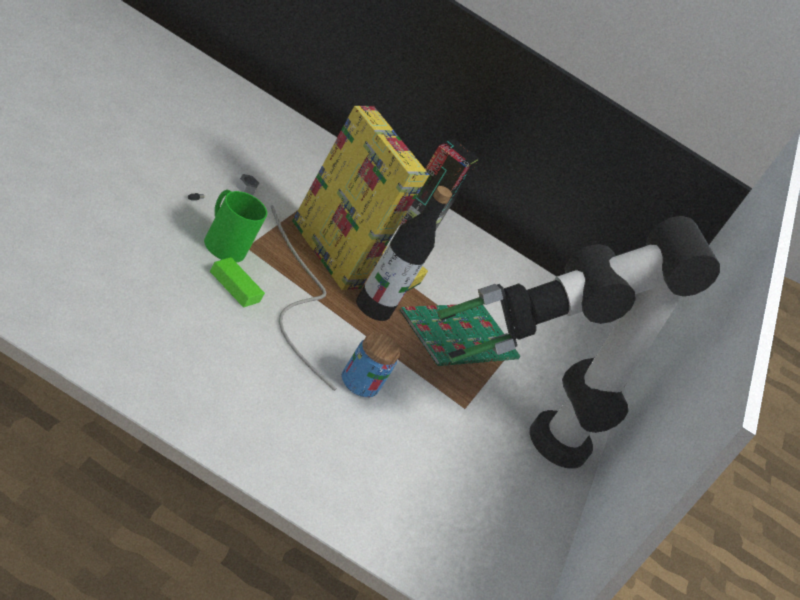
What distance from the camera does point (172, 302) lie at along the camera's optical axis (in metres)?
2.553

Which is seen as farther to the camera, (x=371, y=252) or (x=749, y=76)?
(x=749, y=76)

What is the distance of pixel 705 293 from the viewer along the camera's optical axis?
2804 millimetres

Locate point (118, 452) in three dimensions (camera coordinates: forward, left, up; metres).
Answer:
(3.444, 0.670, -0.363)

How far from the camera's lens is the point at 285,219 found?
291.0 centimetres

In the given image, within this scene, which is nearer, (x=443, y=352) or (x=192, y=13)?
(x=443, y=352)

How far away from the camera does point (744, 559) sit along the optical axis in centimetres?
429.3

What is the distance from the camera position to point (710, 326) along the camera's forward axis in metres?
2.566

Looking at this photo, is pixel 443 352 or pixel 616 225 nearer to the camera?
pixel 443 352

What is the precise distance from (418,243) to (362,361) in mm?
271

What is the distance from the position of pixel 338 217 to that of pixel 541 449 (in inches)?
23.35

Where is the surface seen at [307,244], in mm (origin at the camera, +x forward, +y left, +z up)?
(2881, 184, 111)

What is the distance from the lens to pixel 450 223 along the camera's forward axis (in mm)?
3199

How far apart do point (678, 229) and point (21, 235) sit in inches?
44.46

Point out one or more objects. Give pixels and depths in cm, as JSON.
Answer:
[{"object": "block", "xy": [237, 282], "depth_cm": 263.7}, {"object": "box", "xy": [359, 197], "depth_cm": 276.2}]

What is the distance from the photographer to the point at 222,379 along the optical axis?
2463mm

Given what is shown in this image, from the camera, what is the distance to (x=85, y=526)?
10.600 ft

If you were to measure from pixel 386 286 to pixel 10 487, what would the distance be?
1.057m
